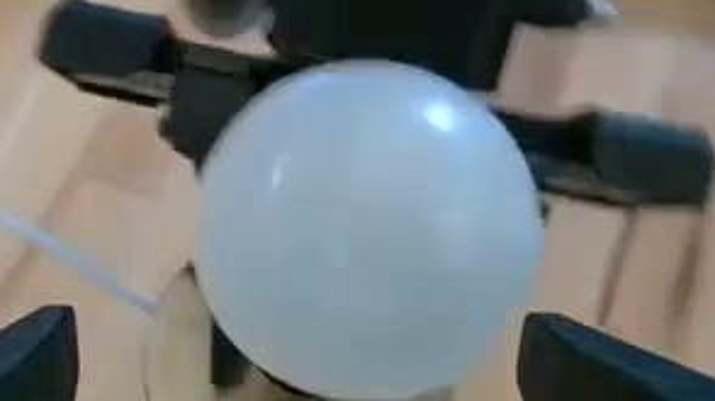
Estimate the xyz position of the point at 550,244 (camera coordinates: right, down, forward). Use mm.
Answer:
(95, 22, 425)

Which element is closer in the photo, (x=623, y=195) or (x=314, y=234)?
(x=314, y=234)

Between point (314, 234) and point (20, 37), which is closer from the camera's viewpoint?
point (314, 234)

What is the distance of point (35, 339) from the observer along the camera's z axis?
3.43 inches

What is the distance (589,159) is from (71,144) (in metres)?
0.28

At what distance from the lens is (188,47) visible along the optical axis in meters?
0.22

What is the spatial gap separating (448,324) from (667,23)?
1.354ft

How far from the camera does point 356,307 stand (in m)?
0.14

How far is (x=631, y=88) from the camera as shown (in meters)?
0.48

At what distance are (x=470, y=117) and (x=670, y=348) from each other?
305 millimetres

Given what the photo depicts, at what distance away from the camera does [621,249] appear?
43.0cm

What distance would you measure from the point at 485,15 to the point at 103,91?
0.366 feet

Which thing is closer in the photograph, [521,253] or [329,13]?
[521,253]

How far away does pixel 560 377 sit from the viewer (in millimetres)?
99

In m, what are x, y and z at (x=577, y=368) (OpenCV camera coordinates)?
(0.024, 0.019, 0.095)

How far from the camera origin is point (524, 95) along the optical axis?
1.527 feet

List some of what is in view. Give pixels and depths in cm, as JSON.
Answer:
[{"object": "white frosted lightbulb", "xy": [368, 227], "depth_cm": 14.0}]

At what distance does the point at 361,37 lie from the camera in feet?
0.58
